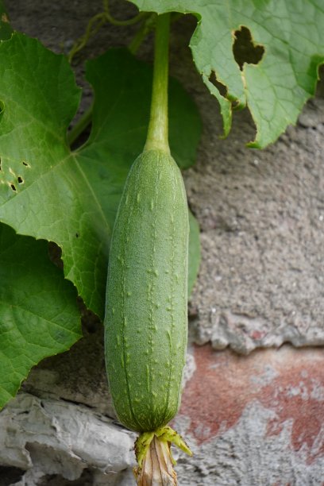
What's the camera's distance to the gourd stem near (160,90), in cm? 57.9 cm
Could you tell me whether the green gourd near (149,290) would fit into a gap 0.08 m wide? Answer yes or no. yes
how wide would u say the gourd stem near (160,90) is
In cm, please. 0.7 cm
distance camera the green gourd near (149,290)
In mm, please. 518 mm
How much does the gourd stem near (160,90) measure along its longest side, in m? 0.077 m
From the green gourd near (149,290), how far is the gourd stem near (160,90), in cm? 12.7 cm
